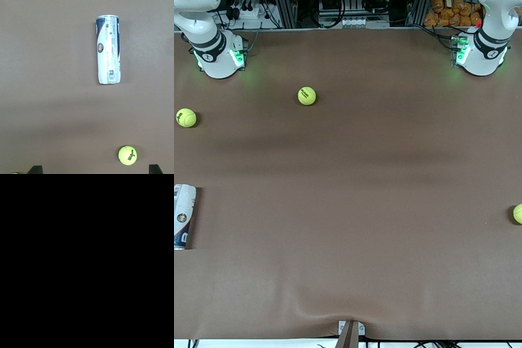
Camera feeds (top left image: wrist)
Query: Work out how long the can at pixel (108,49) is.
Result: approx. 0.210 m
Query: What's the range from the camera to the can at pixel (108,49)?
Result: approx. 0.563 m
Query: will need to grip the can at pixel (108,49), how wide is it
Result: approx. 0.073 m
